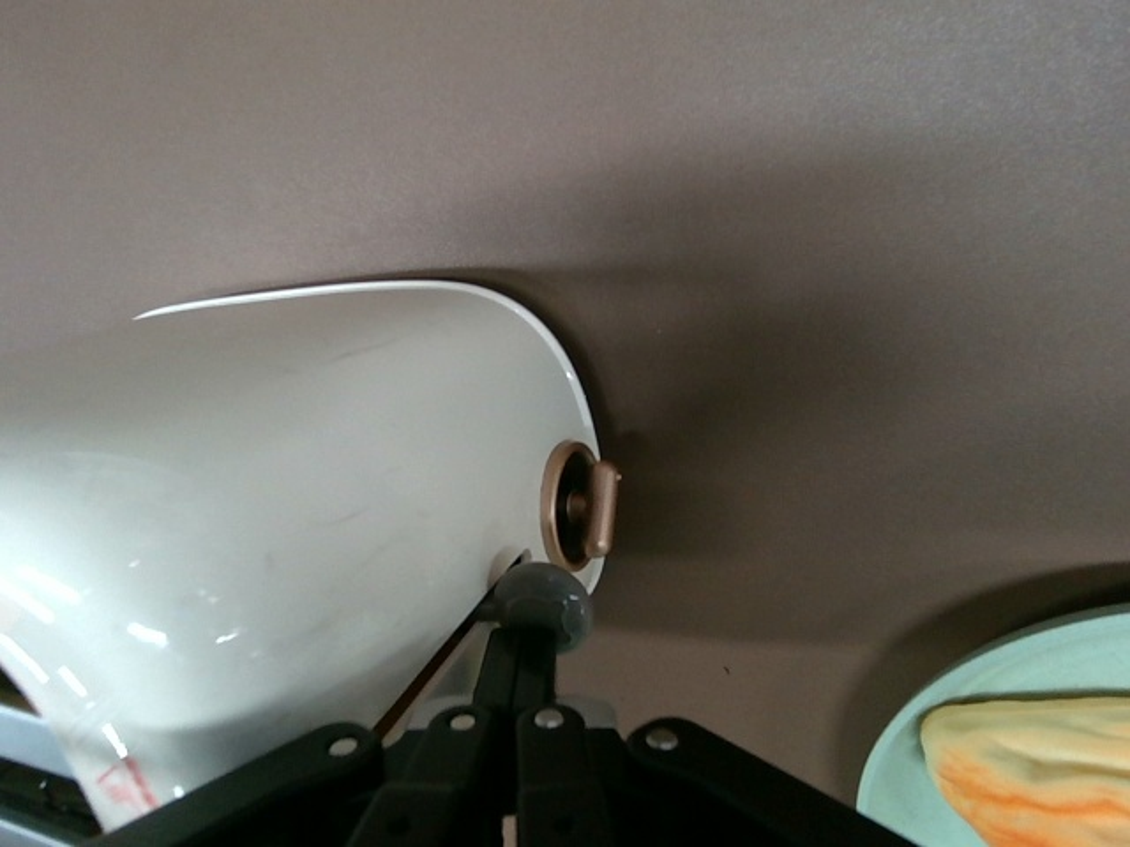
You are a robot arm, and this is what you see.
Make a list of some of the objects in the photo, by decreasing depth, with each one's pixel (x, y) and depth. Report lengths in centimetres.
1. light green plate: [1083, 653], 20.4 cm
2. yellow orange bread: [1049, 772], 19.6 cm

